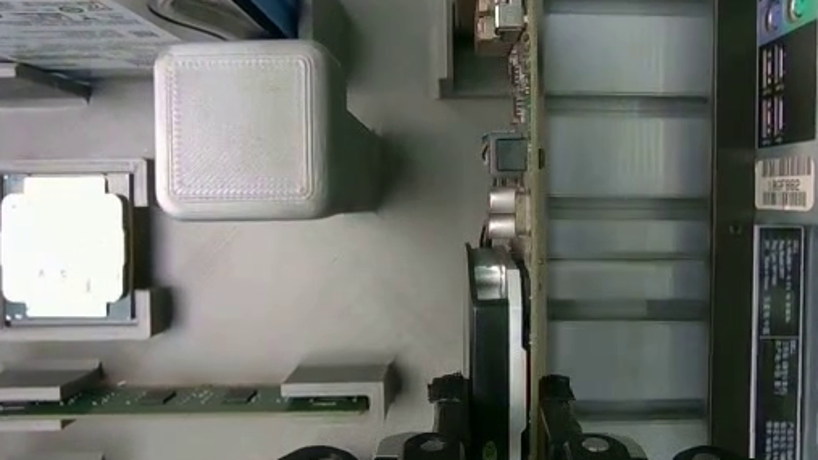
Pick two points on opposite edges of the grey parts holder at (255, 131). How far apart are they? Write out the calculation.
Actual size: about 2.8 cm
Edge pixels: (264, 42), (268, 218)
Size in the image = sqrt((268 - 264)^2 + (218 - 42)^2) = 176 px
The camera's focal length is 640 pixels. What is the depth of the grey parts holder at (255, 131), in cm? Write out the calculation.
Distance from the camera = focal length * actual size / size in the image = 640 * 2.8 / 176 = 10.2 cm
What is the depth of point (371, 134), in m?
0.226
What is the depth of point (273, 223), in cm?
23.9
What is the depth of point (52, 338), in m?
0.226
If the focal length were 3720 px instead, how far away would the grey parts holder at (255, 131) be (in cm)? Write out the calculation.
Distance from the camera = focal length * actual size / size in the image = 3720 * 2.8 / 176 = 59.2 cm
